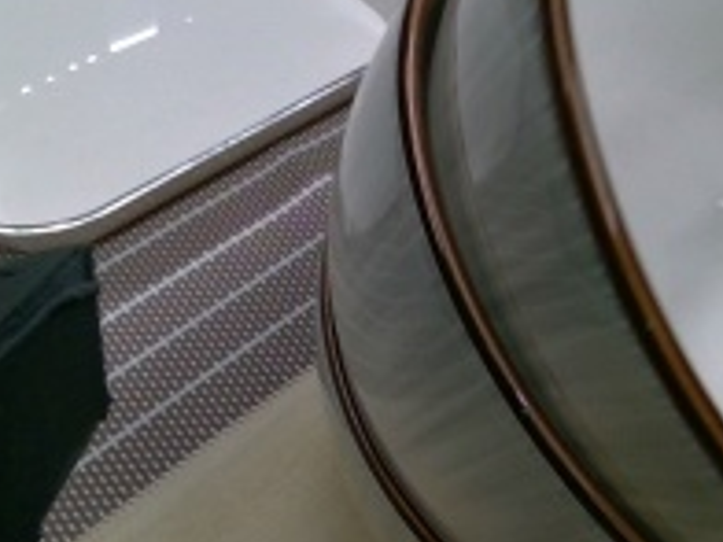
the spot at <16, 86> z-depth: 218 mm.
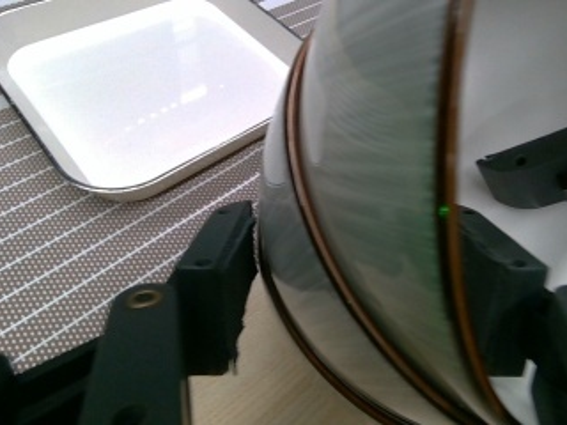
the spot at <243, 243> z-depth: 86 mm.
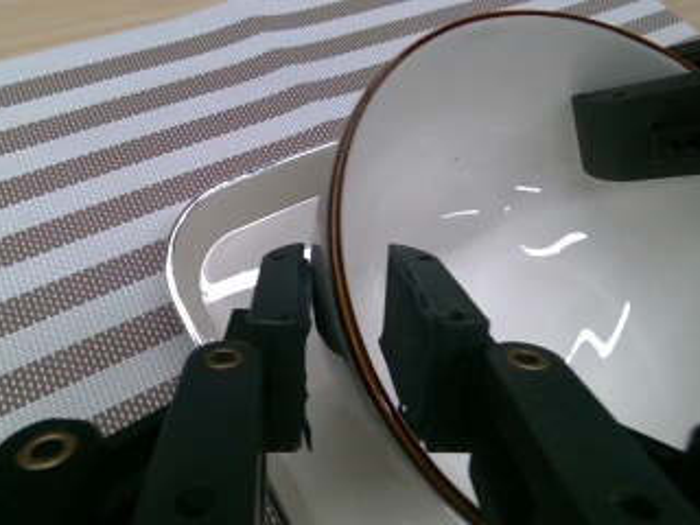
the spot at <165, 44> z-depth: 199 mm.
